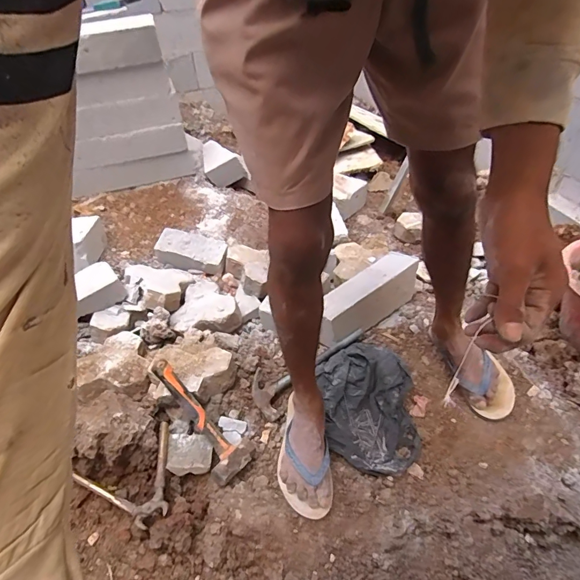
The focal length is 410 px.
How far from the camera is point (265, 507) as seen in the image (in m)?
0.76

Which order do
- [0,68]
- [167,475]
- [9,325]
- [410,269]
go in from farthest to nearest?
1. [410,269]
2. [167,475]
3. [9,325]
4. [0,68]

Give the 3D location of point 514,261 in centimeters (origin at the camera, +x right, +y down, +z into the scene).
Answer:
(17.9, -2.2, 33.7)

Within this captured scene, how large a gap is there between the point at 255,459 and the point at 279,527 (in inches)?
5.68

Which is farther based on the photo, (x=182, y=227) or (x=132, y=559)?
(x=182, y=227)

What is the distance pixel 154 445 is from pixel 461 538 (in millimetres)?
646

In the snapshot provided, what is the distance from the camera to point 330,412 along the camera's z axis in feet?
2.91

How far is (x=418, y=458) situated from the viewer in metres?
0.86

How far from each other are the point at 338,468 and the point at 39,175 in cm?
81.1

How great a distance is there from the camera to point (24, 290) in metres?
0.20

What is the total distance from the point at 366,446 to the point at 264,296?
1.692ft

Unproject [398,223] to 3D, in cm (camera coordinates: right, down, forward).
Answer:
(36.6, -22.4, 142.3)

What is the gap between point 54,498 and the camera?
0.776ft

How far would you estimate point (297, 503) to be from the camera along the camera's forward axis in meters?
0.77

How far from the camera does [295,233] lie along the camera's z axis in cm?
55.5

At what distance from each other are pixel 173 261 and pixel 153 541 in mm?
772

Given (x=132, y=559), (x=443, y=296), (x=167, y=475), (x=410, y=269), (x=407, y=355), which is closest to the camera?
(x=132, y=559)

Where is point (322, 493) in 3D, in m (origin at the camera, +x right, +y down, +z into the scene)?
(0.063, 0.398, 0.777)

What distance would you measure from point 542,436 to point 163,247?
1079 mm

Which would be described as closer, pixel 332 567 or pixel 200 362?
pixel 332 567

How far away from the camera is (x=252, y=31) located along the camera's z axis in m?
0.45

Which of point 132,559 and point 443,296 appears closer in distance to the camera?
point 132,559

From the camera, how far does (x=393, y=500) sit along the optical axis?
0.81m
